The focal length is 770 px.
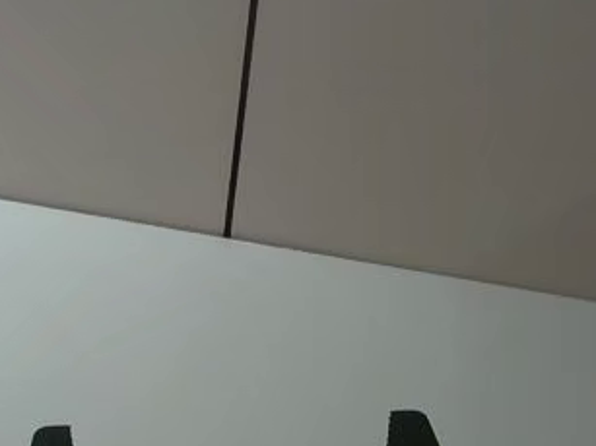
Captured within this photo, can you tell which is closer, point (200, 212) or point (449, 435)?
point (449, 435)

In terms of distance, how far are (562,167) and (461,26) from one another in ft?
0.336

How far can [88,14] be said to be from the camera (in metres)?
0.417

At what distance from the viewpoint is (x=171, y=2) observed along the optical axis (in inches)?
16.11

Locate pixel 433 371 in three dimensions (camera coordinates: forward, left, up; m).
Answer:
(0.424, -0.072, -0.080)

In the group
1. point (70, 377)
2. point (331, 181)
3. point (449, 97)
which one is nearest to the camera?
point (70, 377)

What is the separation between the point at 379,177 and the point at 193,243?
4.83 inches

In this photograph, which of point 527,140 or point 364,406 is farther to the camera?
point 527,140

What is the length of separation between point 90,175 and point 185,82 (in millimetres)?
94

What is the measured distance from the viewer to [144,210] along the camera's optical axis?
1.599 ft

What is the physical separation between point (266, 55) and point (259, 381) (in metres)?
0.176

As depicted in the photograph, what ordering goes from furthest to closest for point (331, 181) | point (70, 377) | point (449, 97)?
point (331, 181)
point (449, 97)
point (70, 377)

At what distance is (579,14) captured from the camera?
0.393 metres

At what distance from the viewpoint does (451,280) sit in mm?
488

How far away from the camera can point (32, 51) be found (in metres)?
0.432

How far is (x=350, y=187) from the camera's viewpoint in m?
0.463

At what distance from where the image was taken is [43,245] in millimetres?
461

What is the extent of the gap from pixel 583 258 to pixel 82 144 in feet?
1.019

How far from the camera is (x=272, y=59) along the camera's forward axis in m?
0.423

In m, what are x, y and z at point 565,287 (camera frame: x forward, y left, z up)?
(0.489, -0.163, -0.040)

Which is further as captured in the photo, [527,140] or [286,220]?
[286,220]

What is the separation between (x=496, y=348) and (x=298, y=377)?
0.391 feet

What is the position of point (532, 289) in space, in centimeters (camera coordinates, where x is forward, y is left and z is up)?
(49.2, -14.4, -4.1)
